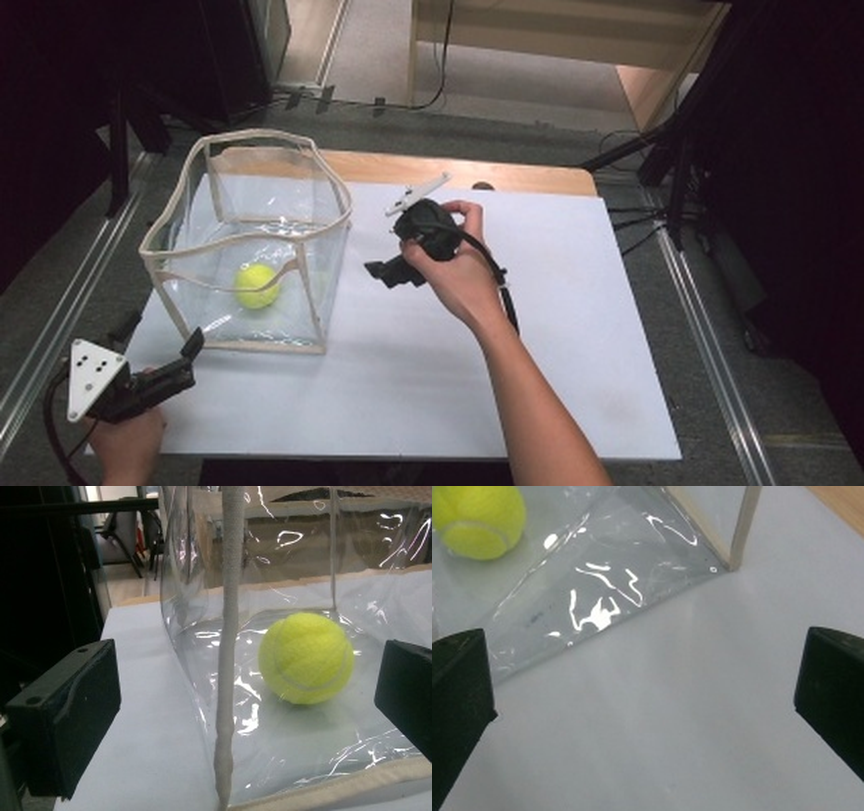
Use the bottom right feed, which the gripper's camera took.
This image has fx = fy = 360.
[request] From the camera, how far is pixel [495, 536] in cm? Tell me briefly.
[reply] The depth at pixel [495, 536] is 24.4 cm.
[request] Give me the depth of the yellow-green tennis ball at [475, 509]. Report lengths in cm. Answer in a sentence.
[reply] In camera coordinates, the yellow-green tennis ball at [475, 509] has a depth of 22.9 cm.
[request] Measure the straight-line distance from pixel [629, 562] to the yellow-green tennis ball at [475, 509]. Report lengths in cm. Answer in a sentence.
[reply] The distance of pixel [629, 562] from the yellow-green tennis ball at [475, 509] is about 11.6 cm.
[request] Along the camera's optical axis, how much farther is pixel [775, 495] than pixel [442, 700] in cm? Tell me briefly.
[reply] The extra depth of pixel [775, 495] over pixel [442, 700] is 25.3 cm.
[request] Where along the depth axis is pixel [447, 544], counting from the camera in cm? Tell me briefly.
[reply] The z-distance from the camera to pixel [447, 544] is 24.2 cm.
